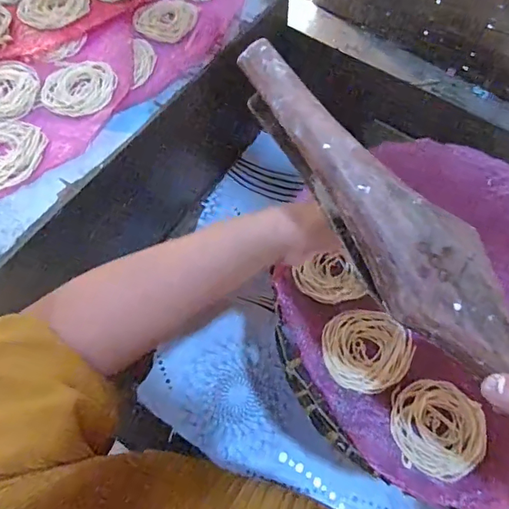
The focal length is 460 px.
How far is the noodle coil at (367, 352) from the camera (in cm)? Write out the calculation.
Edges: (321, 352), (414, 352)
Real size ≈ 8.3 cm
Size in the image = 414 - 321 = 93 px
Distance from the camera = focal length · real size / size in the image = 460 · 8.3 / 93 = 41.1 cm
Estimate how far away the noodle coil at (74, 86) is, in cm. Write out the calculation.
Edges: (41, 89), (115, 89)
Real size ≈ 8.1 cm
Size in the image = 115 - 41 = 74 px
Distance from the camera = focal length · real size / size in the image = 460 · 8.1 / 74 = 50.4 cm
